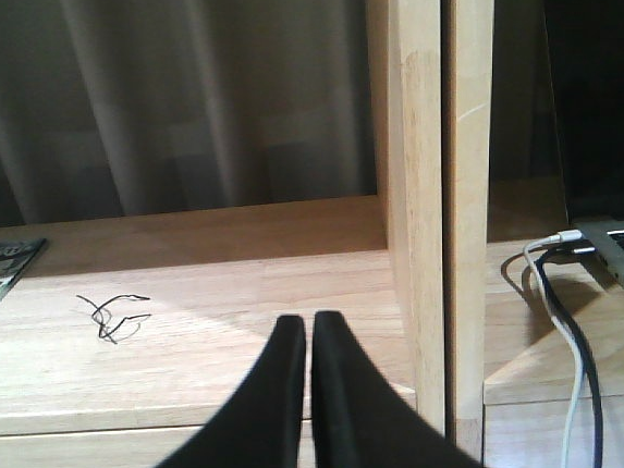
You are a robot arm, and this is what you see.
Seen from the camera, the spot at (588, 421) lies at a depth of 34.6 cm.
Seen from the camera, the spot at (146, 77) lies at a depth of 62.5 cm.
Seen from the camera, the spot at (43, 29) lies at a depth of 60.2 cm.
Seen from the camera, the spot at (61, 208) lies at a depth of 69.9 cm.
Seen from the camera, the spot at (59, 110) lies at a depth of 64.7 cm.
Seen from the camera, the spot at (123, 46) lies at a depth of 60.5 cm.
